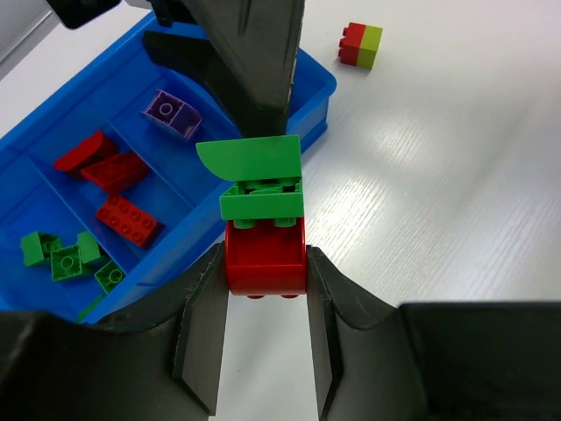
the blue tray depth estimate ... 36 centimeters
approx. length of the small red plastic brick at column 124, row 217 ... 7 centimeters
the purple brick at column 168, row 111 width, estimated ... 4 centimeters
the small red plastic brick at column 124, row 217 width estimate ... 3 centimeters
